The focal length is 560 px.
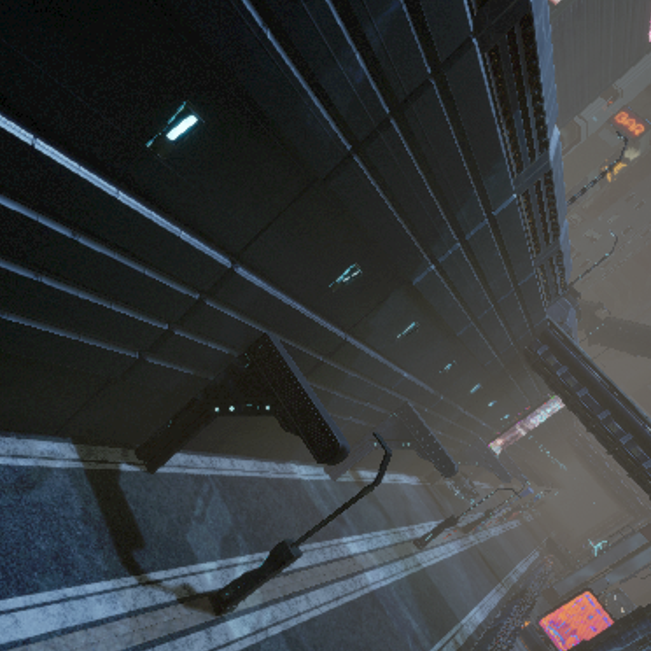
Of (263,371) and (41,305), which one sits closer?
(41,305)

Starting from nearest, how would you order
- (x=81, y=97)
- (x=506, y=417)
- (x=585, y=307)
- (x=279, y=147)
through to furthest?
1. (x=81, y=97)
2. (x=279, y=147)
3. (x=506, y=417)
4. (x=585, y=307)

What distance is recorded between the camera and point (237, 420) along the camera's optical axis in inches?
676

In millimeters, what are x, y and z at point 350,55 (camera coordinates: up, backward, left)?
(4183, -9261, -372)

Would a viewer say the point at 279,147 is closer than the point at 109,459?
Yes

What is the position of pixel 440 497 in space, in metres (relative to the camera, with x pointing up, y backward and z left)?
(-12.65, -40.09, -8.28)

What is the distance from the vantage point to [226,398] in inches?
542

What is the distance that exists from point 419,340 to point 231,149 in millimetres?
12447

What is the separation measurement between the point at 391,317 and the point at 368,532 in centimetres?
1127

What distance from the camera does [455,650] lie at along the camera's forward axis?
22.5 metres

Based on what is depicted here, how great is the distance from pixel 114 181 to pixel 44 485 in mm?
6600

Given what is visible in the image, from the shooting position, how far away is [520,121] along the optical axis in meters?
14.1

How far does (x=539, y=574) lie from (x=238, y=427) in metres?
41.0

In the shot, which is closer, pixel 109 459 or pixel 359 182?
pixel 359 182

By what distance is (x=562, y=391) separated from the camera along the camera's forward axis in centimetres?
2695

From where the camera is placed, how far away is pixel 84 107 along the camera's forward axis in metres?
7.64

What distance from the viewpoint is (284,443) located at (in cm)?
2082

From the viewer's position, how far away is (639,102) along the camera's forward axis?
57.7 meters

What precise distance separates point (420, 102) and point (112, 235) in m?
6.13

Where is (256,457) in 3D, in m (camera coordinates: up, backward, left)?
(-4.97, -20.36, 2.60)

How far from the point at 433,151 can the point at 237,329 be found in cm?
577

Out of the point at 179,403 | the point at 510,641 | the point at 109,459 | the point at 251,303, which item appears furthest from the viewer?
the point at 510,641

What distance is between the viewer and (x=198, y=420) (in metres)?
14.2
